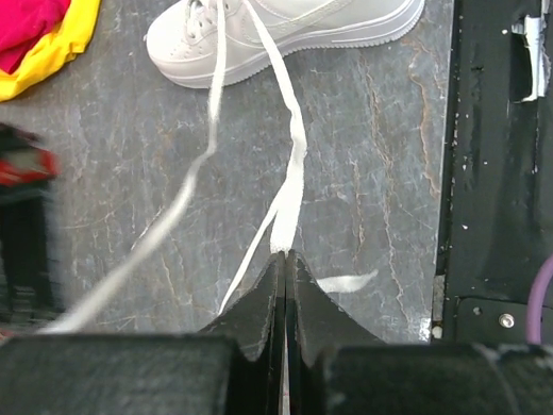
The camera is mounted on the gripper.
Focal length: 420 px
please estimate depth for pixel (502,317) The camera sees pixel (502,317) at a depth of 304 millimeters.
How much greater is the camera distance to pixel (272,120) than to pixel (10,313)? In this image, pixel (272,120) is behind pixel (10,313) by roughly 248 millimeters.
For this image, determine the depth of pixel (26,326). The distance between the lens and pixel (26,326) is 177 millimeters.
For this image, determine the depth of pixel (81,13). The estimated depth of pixel (81,13) from the camera is 539 millimeters.
the depth at pixel (488,167)? In this image, the depth of pixel (488,167) is roughly 325 millimeters.
Estimate the distance that separates pixel (502,317) and pixel (10,313). The estimated distance from pixel (10,313) to pixel (502,317) is 310 millimeters.
How far is it from pixel (426,309) over to pixel (488,167)? Between pixel (426,309) and pixel (488,167), the distance is 125 millimeters.
